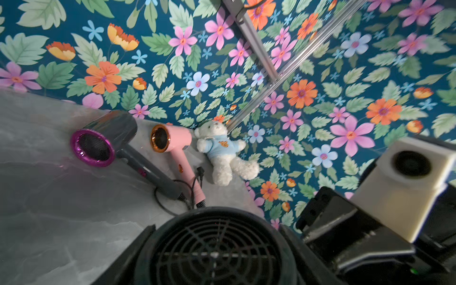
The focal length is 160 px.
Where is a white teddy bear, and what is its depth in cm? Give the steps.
Location: (214, 144)
Opposite edges: (209, 121), (236, 173)
Span in the image = sqrt((236 - 209)^2 + (173 - 121)^2) = 59 px
True span: about 22.9 cm
Distance from the camera = focal length * true span / span in the image = 160 * 22.9 / 59 = 62.1 cm
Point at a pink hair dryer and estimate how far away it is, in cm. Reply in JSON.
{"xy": [170, 138], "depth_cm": 44.0}
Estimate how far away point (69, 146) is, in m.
0.303
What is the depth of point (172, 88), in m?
0.499
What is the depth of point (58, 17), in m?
0.269
